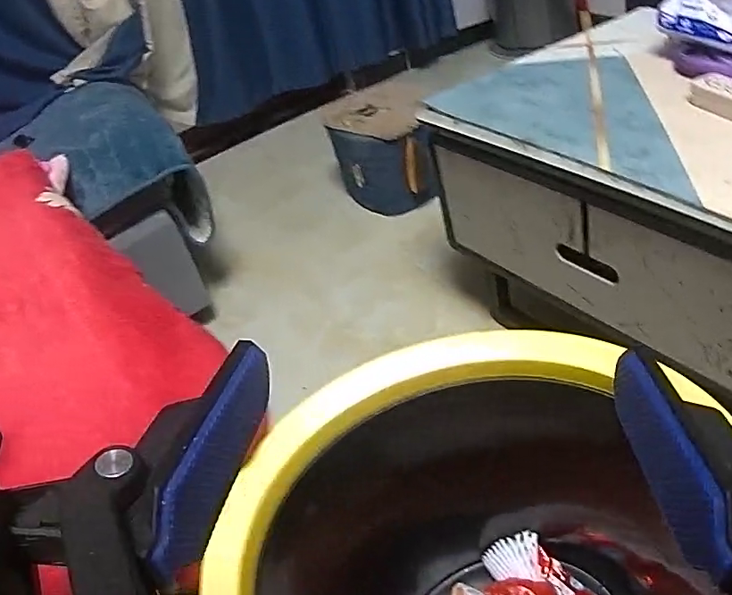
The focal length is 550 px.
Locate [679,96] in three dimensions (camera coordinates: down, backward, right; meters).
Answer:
(-0.278, -0.650, 0.446)

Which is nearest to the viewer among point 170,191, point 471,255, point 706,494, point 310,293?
point 706,494

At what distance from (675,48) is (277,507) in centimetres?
95.7

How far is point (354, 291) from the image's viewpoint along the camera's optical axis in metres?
1.21

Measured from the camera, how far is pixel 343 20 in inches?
75.71

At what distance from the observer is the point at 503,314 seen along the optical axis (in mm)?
1016

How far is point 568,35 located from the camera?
80.13 inches

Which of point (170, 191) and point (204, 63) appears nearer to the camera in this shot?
point (170, 191)

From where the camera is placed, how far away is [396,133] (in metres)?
1.24

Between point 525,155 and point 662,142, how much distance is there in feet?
0.58

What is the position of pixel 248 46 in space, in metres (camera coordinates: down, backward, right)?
(-0.899, -1.830, -0.455)

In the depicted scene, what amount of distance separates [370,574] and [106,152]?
36.66 inches

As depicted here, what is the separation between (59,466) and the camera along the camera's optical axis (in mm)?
228

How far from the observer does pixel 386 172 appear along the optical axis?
131.4 centimetres

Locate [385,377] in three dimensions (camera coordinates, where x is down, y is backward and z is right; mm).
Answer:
(46, -316, 10)

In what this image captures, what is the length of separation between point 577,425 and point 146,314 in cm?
27.1

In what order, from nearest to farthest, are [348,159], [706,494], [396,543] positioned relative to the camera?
[706,494]
[396,543]
[348,159]

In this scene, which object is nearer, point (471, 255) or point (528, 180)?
point (528, 180)

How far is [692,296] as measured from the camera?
549 millimetres

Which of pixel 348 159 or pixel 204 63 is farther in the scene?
pixel 204 63

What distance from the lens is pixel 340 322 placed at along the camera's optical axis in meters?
1.14

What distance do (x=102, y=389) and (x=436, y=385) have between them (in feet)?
0.61

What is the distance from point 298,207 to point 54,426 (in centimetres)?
133.3
